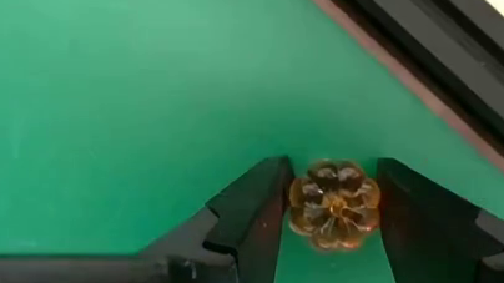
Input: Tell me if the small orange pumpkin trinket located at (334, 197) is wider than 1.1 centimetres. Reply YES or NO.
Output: YES.
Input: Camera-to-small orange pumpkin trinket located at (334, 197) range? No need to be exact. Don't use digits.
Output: Ten centimetres.
